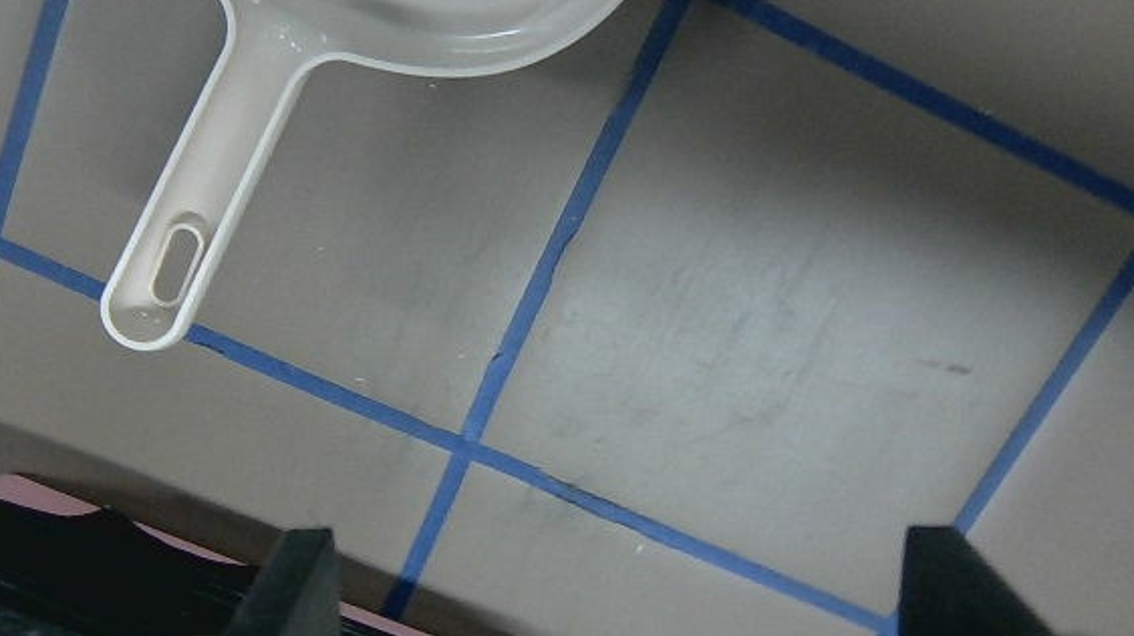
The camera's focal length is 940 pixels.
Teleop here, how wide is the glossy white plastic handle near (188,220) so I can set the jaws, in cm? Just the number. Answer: 3.1
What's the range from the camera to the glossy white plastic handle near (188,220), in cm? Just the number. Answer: 34.3
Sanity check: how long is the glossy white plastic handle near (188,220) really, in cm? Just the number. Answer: 13.3
